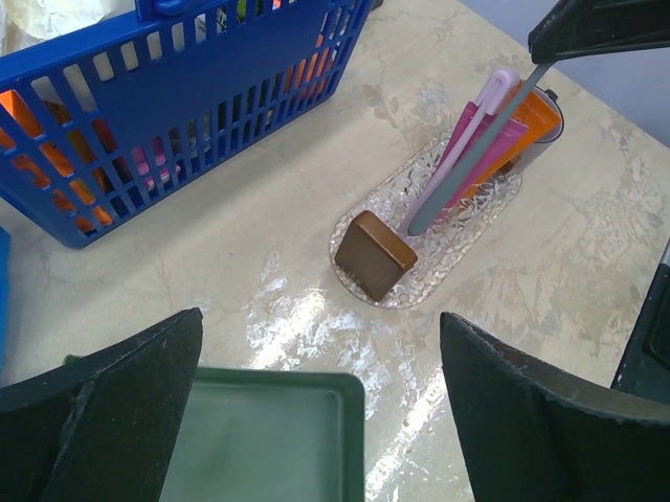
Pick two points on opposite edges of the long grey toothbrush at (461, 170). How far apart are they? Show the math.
Real span ≈ 15.5 cm
Edges: (411, 236), (543, 64)
Apparent span = √((543 - 411)² + (236 - 64)²) = 217 px
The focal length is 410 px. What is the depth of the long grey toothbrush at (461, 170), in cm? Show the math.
Depth = focal length × real span / apparent span = 410 × 15.5 / 217 = 29.3 cm
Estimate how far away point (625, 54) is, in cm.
58.1
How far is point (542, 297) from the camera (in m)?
0.430
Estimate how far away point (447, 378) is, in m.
0.136
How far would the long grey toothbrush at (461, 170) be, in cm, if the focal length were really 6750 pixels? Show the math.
Depth = focal length × real span / apparent span = 6750 × 15.5 / 217 = 482.1 cm
